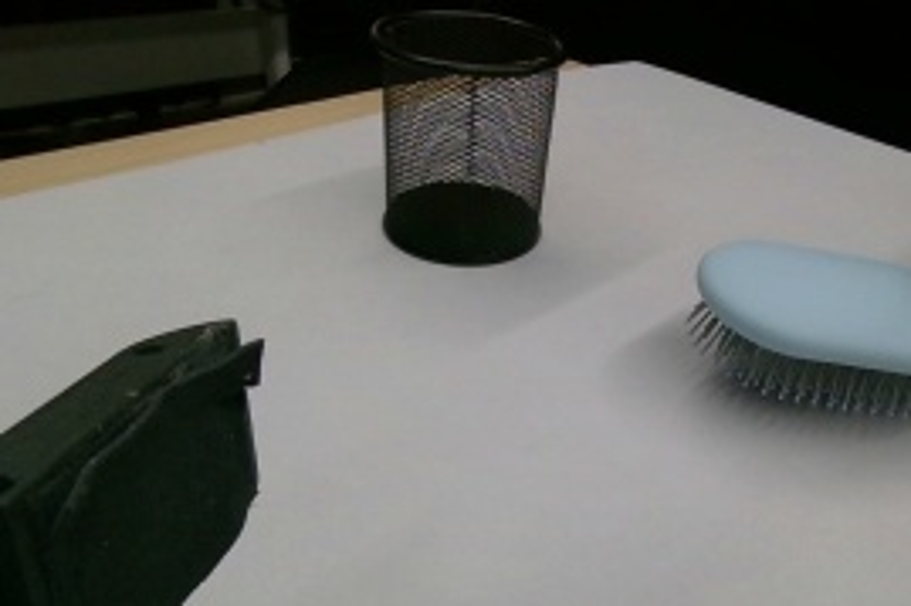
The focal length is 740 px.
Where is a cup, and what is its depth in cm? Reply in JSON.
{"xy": [462, 167], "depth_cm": 33.2}
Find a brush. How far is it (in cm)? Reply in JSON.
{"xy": [838, 333], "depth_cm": 27.8}
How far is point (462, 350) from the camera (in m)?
0.309
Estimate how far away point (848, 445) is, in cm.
28.9
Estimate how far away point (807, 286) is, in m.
0.297
